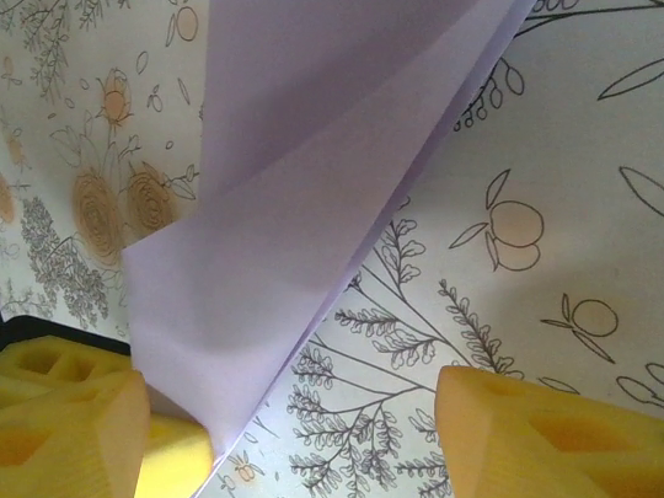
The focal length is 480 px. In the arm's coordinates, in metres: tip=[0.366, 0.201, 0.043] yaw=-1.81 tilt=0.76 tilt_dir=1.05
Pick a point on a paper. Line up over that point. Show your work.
Paper: at (338, 89)
Going straight down, the gripper lands at: (376, 332)
Offset right in the image ≈ -0.009 m
Offset up in the image ≈ 0.057 m
Image right, in the arm's axes = (cos(yaw), sin(yaw)) = (cos(-1.81), sin(-1.81)) = (-0.237, -0.972)
Image up, in the arm's axes = (-sin(yaw), cos(yaw)) = (0.972, -0.237)
Move = offset right × image right + offset up × image up = -0.009 × (-0.237, -0.972) + 0.057 × (0.972, -0.237) = (0.058, -0.005) m
Target = tip + move = (0.366, 0.201) + (0.058, -0.005) = (0.424, 0.196) m
Distance to move = √(0.058² + (-0.005)²) = 0.058 m
Lined up before moving (within 0.02 m)? 0.058 ≥ 0.02, so no
